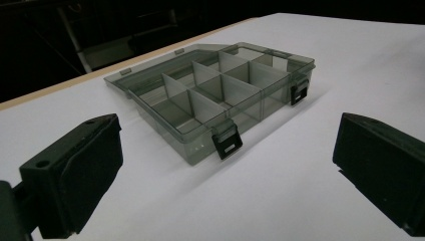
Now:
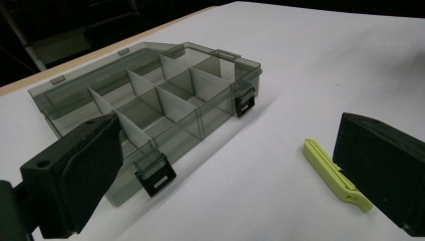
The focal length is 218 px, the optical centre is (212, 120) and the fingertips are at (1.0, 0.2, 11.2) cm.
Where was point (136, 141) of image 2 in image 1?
[204, 116]
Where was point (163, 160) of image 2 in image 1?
[234, 128]
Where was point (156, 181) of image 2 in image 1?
[227, 146]
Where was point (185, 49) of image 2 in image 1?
[239, 49]
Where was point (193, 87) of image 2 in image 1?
[249, 79]
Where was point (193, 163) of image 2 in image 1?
[254, 138]
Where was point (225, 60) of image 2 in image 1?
[278, 57]
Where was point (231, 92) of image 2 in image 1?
[288, 81]
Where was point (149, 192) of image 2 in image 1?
[221, 155]
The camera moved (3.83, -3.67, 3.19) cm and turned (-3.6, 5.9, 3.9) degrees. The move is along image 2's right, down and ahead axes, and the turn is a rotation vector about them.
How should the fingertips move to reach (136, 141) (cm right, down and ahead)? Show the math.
Match in image 1: (204, 116)
Lens distortion: small
With the camera's turn undone = (204, 116) rotated by (3.6, -5.9, -3.9) degrees = (181, 103)
Parallax in x = 181 - 136 = 45 px
Pixels from centre = 181 - 212 = -31 px
Depth = (focal length · move right - pixels from centre · move ahead) / parallax = (218 · 3.83 - (-31) · 3.19) / 45 = (834.94 - (-98.89)) / 45 = 933.83 / 45 = 20.8 cm
Right of the camera = (x - centre x) · depth / focal length = (136 - 212) · 20.8 / 218 = -7.3 cm
Down from the camera = (y - centre y) · depth / focal length = (141 - 120) · 20.8 / 218 = 2.0 cm
Offset = (right, down, depth) - fingertips = (-7.3, 2.0, 20.8) - (1.0, 0.2, 11.2) = (-8.3, 1.8, 9.6) cm
Between the fingers? no
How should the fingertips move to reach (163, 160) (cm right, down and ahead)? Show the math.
Match in image 1: (234, 128)
Lens distortion: small
With the camera's turn undone = (234, 128) rotated by (3.6, -5.9, -3.9) degrees = (212, 114)
Parallax in x = 212 - 163 = 49 px
Pixels from centre = 212 - 212 = 0 px
Depth = (focal length · move right - pixels from centre · move ahead) / parallax = (218 · 3.83 - 0 · 3.19) / 49 = (834.94 - 0) / 49 = 834.94 / 49 = 17.0 cm
Right of the camera = (x - centre x) · depth / focal length = (163 - 212) · 17.0 / 218 = -3.8 cm
Down from the camera = (y - centre y) · depth / focal length = (160 - 120) · 17.0 / 218 = 3.1 cm
Offset = (right, down, depth) - fingertips = (-3.8, 3.1, 17.0) - (1.0, 0.2, 11.2) = (-4.8, 2.9, 5.8) cm
Between the fingers? no
